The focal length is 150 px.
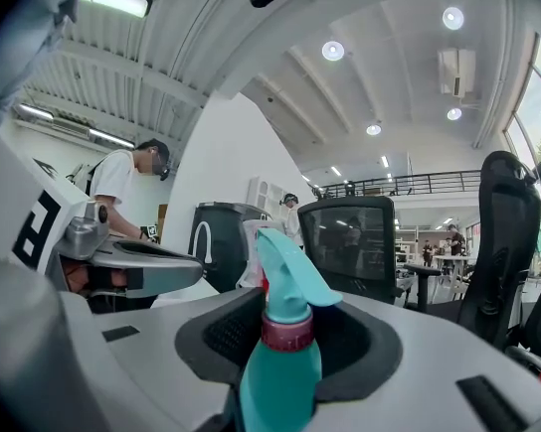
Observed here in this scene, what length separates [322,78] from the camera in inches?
133.75

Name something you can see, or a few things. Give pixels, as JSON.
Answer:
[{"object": "bottle", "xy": [279, 363]}]

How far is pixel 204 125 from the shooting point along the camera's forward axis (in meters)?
1.363

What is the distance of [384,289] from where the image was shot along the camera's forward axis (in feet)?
1.438

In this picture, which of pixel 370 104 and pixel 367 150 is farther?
pixel 367 150

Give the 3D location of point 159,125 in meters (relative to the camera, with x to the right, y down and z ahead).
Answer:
(-2.245, -1.768, 2.391)

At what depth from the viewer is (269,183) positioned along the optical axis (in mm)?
2889

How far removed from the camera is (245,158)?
104.22 inches

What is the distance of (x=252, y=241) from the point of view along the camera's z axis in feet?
3.615

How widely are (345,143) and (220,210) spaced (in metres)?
5.898

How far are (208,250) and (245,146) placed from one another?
248.1 centimetres

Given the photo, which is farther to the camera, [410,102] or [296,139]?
[296,139]

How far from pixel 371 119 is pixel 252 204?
5400 millimetres

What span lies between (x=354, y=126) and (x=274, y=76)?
3.502 m

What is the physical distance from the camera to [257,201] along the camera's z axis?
105.42 inches

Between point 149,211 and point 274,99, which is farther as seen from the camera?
point 274,99

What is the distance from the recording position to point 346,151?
16.875ft

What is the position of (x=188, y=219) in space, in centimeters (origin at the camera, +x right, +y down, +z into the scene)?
(-77.0, 3.7, 133.5)
